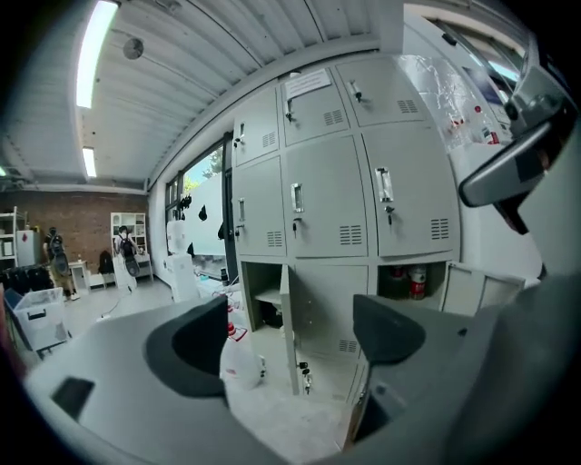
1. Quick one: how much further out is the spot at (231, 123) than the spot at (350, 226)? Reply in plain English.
With the spot at (350, 226) set to zero depth, the spot at (231, 123) sits at 109.0 cm.
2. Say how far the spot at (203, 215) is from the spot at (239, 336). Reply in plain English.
The distance of the spot at (203, 215) from the spot at (239, 336) is about 201.6 cm.
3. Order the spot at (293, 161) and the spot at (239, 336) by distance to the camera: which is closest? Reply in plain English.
Between the spot at (239, 336) and the spot at (293, 161), the nearer to the camera turns out to be the spot at (293, 161).
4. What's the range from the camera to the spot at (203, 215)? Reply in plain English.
The camera depth at the spot at (203, 215) is 204.0 cm.
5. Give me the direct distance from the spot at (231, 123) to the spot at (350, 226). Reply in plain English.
The 3D distance between the spot at (231, 123) and the spot at (350, 226) comes to 211.5 cm.
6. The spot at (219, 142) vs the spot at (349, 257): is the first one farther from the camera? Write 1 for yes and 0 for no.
1
